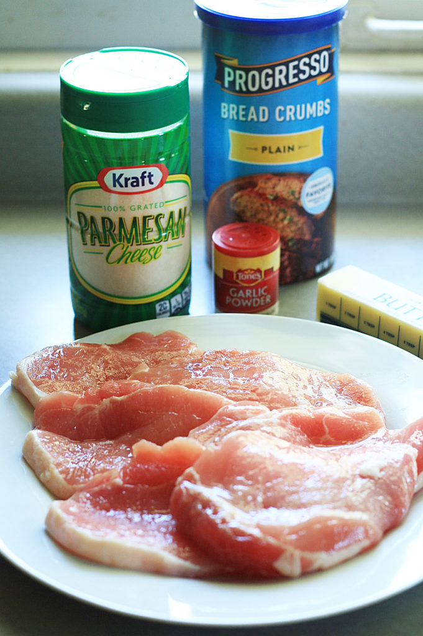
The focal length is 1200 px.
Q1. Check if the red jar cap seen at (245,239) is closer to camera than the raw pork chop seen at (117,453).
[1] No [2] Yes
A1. 1

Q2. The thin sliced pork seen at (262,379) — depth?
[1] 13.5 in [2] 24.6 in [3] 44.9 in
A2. 2

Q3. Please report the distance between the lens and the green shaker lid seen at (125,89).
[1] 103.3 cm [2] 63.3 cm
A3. 2

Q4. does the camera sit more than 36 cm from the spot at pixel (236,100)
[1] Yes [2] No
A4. 1

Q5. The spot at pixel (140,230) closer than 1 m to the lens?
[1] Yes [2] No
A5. 1

